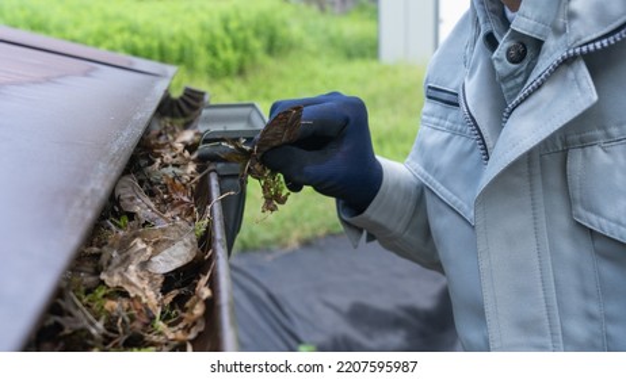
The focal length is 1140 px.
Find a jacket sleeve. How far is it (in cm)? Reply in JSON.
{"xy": [394, 217], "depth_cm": 128.0}
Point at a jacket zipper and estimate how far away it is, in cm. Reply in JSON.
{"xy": [474, 127], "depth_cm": 110.3}
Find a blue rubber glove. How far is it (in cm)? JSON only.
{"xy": [329, 150], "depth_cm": 120.7}
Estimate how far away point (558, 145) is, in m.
1.063
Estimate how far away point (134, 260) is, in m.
0.926
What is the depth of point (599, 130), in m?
1.042
